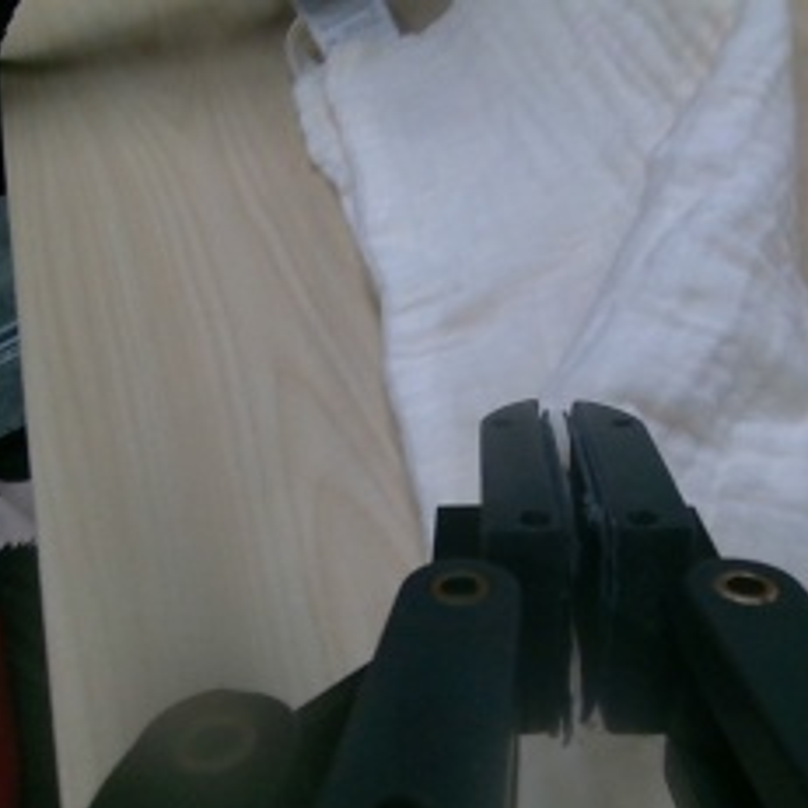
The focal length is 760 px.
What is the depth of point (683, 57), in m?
0.236
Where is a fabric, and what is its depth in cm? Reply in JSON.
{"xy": [554, 138], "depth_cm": 23.1}
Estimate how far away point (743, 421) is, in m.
0.163
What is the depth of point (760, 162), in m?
0.191
